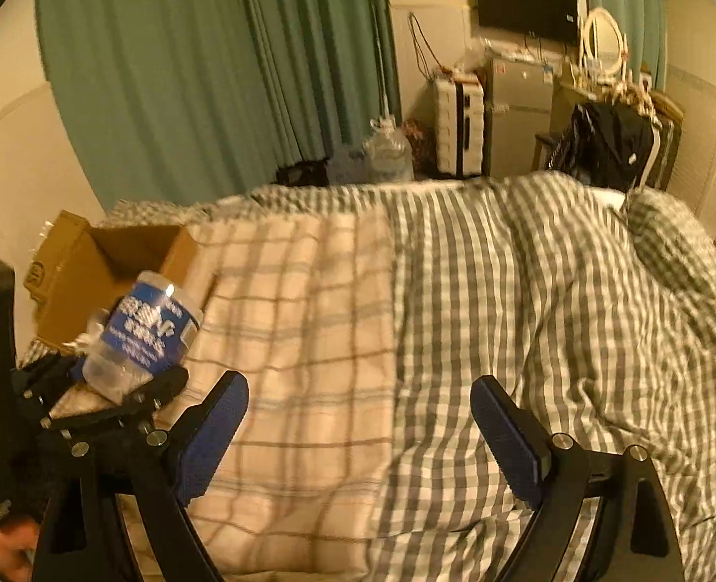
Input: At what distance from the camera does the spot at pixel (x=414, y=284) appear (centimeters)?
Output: About 32.4 cm from the camera.
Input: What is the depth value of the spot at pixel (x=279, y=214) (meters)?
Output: Roughly 0.446 m from the viewpoint.
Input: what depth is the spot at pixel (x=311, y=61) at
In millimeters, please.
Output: Close to 1669 mm.
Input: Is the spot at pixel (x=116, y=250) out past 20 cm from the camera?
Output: Yes
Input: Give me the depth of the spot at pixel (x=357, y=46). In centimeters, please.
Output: Its depth is about 159.7 cm.
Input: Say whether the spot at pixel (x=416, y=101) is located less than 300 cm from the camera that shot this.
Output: Yes
